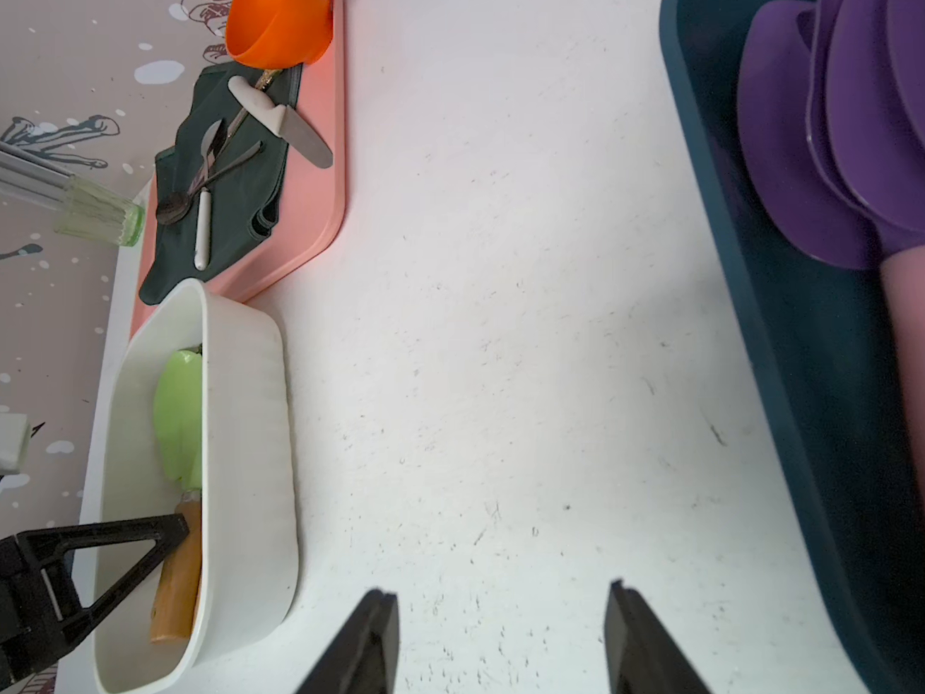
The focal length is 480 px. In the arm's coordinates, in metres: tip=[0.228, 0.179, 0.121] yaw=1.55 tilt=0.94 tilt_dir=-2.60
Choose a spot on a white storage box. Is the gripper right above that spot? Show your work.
White storage box: pixel (250, 555)
Spot straight below the gripper: (668, 556)
Gap right in the picture ≈ -0.230 m
Gap up in the picture ≈ -0.013 m
Picture right, in the arm's axes = (cos(yaw), sin(yaw)) = (cos(1.55), sin(1.55)) = (0.021, 1.000)
Picture up, in the arm's axes = (-sin(yaw), cos(yaw)) = (-1.000, 0.021)
Move = gap right × picture right + gap up × picture up = -0.230 × (0.021, 1.000) + (-0.013) × (-1.000, 0.021) = (0.008, -0.230) m
New position = tip + move = (0.228, 0.179) + (0.008, -0.230) = (0.236, -0.051) m
Length of the move = √(0.008² + (-0.230)²) = 0.230 m
Lined up (within 0.02 m)? 0.230 ≥ 0.02, so no
